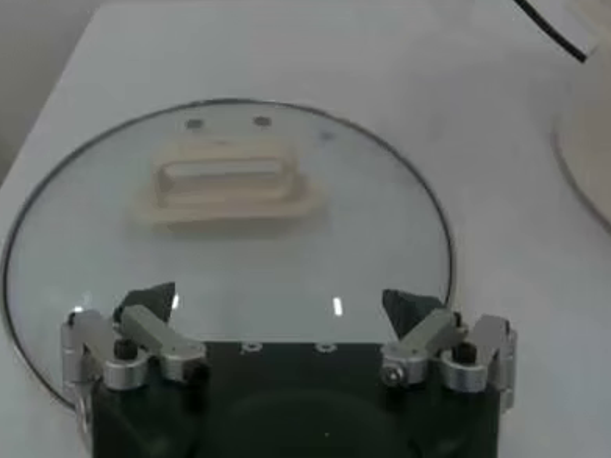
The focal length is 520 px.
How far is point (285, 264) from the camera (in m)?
0.31
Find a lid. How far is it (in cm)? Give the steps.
Location: (247, 200)
Edges: (2, 269), (435, 198)
Size in the image = √((435 − 2)² + (269 − 198)²) = 439 px
True size ≈ 28.6 cm
Distance = focal length × true size / size in the image = 520 × 28.6 / 439 = 33.9 cm
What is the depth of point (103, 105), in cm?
45.3
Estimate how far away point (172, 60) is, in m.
0.51
